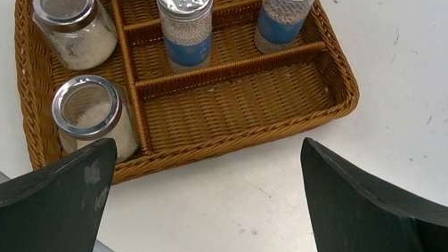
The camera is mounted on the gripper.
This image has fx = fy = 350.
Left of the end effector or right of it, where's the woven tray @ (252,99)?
Right

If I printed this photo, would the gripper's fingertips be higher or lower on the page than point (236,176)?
Higher

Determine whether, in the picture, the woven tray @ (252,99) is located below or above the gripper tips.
Above

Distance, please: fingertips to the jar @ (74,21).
31.3 centimeters

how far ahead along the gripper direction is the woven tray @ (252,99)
23.3 centimeters

